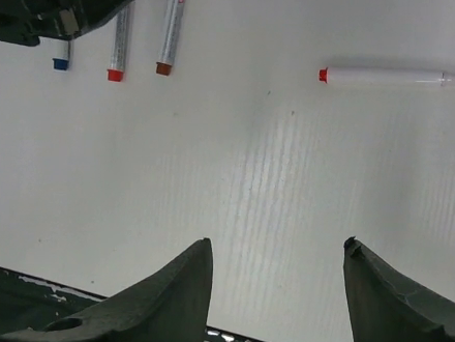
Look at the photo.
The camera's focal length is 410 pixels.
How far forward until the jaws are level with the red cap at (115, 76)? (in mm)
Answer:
Roughly 167 millimetres ahead of the tips.
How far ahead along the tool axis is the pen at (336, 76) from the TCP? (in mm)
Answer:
130 millimetres from the fingertips.
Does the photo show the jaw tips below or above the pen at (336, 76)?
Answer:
In the photo, the jaw tips are below the pen at (336, 76).
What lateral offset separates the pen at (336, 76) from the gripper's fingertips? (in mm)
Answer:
35 millimetres to the right, approximately.
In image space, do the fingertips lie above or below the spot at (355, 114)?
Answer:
The fingertips appear below the spot at (355, 114) in the picture.
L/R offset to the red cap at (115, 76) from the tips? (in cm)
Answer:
Estimate: 11.6 centimetres to the left.
